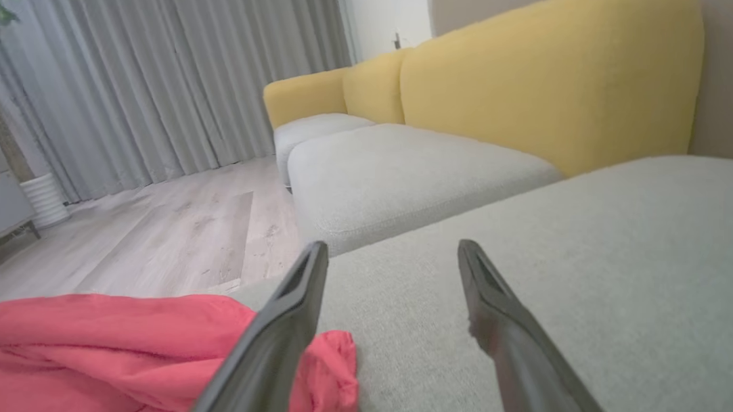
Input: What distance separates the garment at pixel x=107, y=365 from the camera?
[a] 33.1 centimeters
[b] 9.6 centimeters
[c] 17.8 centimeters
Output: c
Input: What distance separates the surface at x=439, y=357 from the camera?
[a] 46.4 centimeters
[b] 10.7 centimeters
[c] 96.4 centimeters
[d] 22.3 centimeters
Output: d
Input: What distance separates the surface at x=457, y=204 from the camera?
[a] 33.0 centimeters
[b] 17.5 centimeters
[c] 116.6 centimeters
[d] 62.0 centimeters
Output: d
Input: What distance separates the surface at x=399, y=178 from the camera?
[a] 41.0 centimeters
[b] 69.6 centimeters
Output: b
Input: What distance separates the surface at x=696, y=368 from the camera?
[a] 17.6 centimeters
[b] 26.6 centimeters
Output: a
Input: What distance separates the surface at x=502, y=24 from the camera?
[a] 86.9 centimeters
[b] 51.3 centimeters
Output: a
